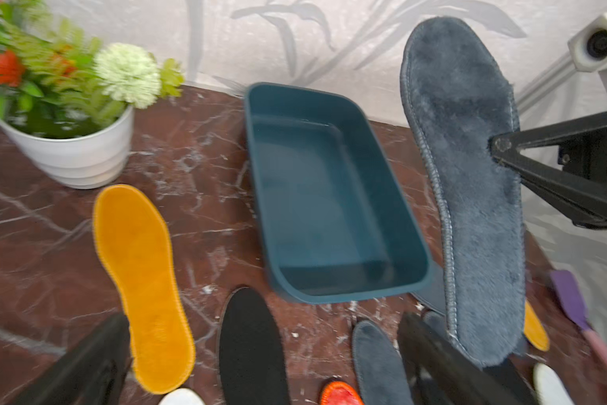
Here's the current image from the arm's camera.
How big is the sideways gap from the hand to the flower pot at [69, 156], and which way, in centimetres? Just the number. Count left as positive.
20.4
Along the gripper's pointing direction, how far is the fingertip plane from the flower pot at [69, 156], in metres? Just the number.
0.193
